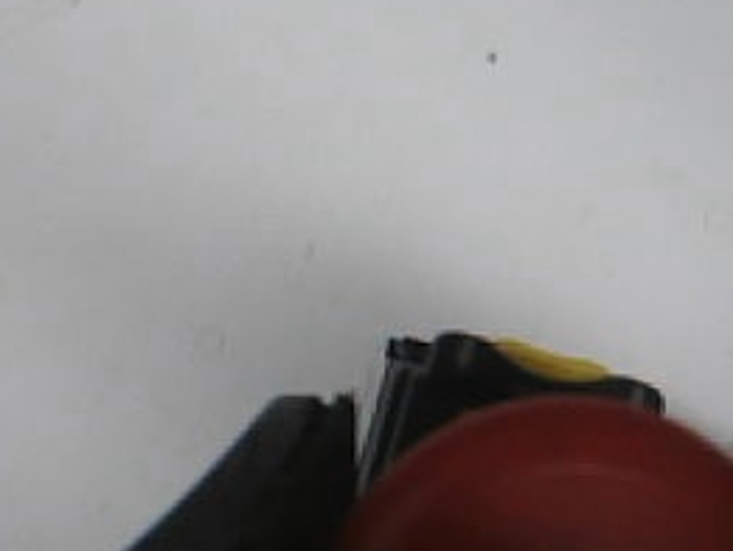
Operator: In this picture, how far from the camera is the spot at column 167, row 77? Say it as you would aloud.
Robot: Twenty-eight centimetres
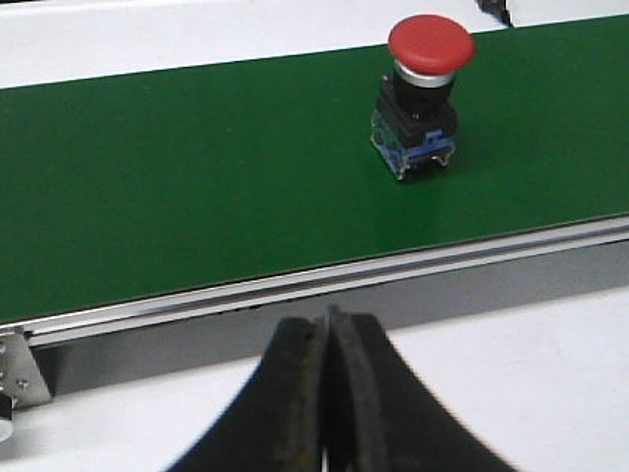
Operator: In this picture, how far from the camera is the spot at column 515, row 392? Say it as you would aloud.
Robot: Thirty-eight centimetres
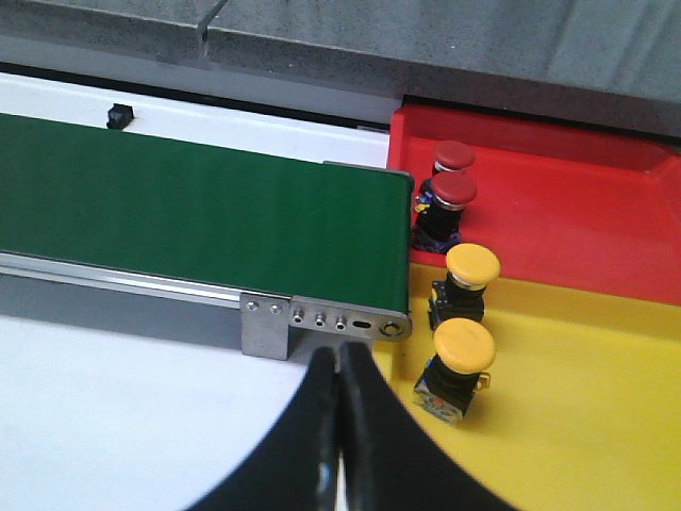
Operator: In this picture, how far from the camera is the spot at column 148, row 356? Say it as you would aloud.
Robot: Thirty-eight centimetres
